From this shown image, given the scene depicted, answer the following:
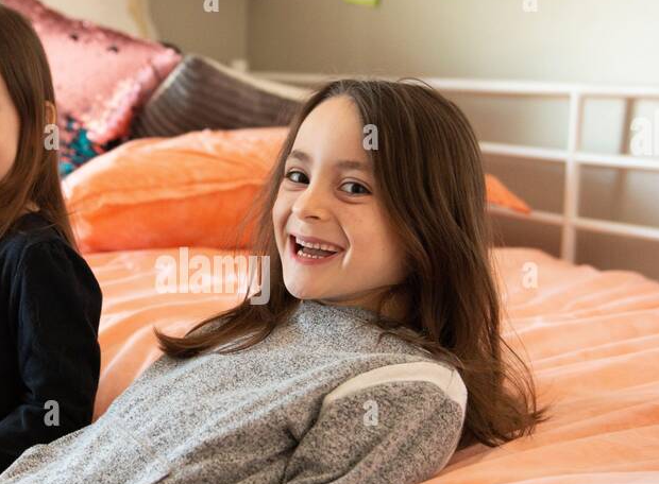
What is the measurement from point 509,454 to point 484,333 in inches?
4.4

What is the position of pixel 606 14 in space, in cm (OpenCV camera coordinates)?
(49, -41, 228)

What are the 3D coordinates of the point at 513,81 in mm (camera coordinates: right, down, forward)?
(352, -309, 2433)

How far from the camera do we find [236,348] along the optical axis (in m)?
1.08

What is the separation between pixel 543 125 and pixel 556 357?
1076 millimetres

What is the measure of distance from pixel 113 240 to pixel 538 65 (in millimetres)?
973

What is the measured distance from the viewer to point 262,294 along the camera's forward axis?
1174 mm

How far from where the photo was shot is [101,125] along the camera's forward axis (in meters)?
2.23

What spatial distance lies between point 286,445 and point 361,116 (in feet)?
1.04

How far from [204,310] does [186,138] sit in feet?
1.95

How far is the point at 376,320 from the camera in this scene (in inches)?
41.5

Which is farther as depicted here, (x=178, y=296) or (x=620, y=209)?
(x=620, y=209)

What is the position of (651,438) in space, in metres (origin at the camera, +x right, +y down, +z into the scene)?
(0.28, 0.17, 1.08)

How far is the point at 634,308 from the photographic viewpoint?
65.0 inches

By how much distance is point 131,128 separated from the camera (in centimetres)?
226

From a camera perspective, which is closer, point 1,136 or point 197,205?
point 1,136

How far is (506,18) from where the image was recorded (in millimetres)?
2470

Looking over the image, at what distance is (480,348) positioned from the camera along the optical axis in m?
1.08

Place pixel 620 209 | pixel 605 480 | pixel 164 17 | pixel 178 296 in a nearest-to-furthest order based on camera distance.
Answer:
1. pixel 605 480
2. pixel 178 296
3. pixel 620 209
4. pixel 164 17

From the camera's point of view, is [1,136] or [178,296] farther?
[178,296]

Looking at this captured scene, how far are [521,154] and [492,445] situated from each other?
1.32 m

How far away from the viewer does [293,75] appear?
283 cm

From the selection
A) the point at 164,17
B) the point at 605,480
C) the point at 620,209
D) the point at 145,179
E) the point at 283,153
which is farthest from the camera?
the point at 164,17
